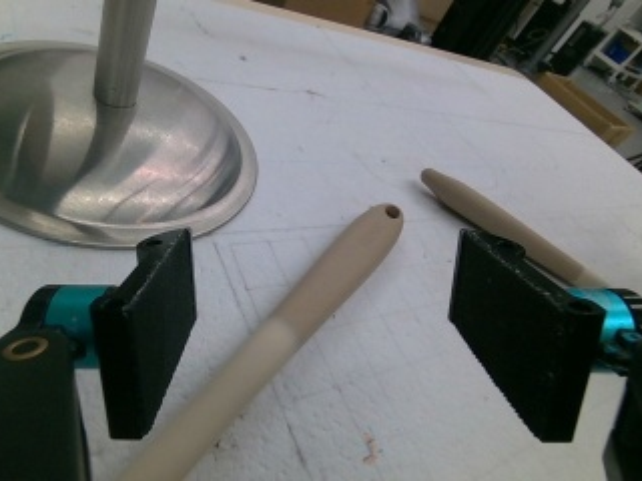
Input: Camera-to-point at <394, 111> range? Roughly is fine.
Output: about 36 centimetres
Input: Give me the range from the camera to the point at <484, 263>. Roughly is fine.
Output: about 9 centimetres
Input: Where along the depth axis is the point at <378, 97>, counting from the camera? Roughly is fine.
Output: about 37 centimetres
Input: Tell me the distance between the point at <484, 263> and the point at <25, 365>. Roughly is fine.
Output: about 8 centimetres
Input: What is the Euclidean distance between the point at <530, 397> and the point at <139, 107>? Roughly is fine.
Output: about 19 centimetres
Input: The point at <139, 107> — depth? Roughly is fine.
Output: about 20 centimetres
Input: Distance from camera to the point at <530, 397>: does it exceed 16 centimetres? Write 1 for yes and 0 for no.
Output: 0
